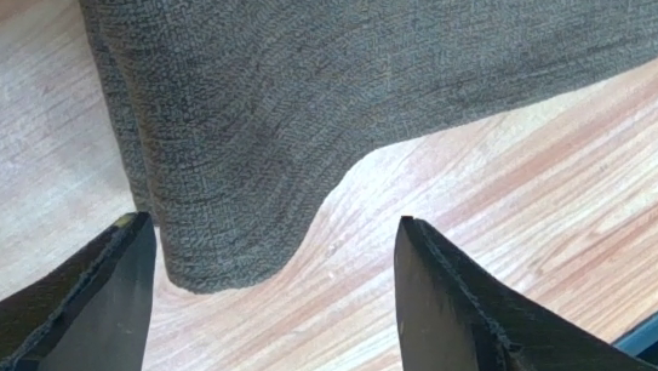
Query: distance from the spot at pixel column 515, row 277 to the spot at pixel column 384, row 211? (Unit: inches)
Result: Roughly 3.0 inches
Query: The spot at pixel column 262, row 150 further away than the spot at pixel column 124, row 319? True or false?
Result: True
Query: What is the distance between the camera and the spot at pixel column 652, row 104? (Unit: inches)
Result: Roughly 10.8 inches
